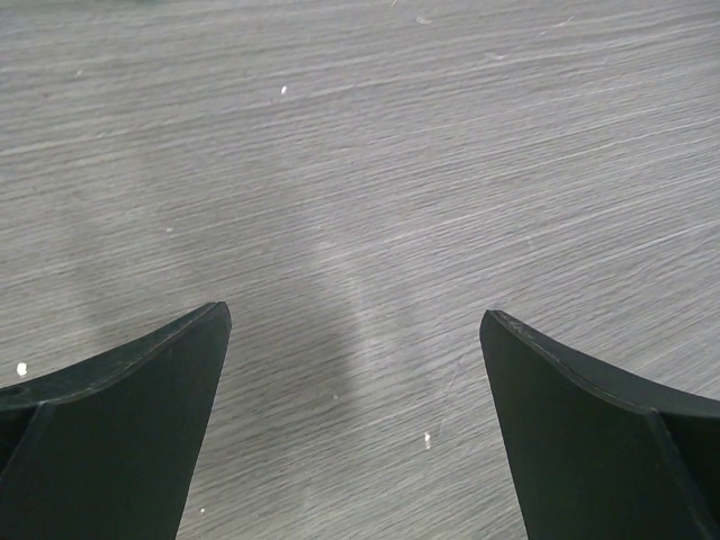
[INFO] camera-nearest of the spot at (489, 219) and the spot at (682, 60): the spot at (489, 219)
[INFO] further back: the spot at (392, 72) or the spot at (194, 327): the spot at (392, 72)
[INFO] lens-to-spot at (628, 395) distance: 7.8 cm
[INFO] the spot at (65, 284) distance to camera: 18.9 cm
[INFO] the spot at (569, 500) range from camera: 8.9 cm
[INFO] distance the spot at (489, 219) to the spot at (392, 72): 9.9 cm
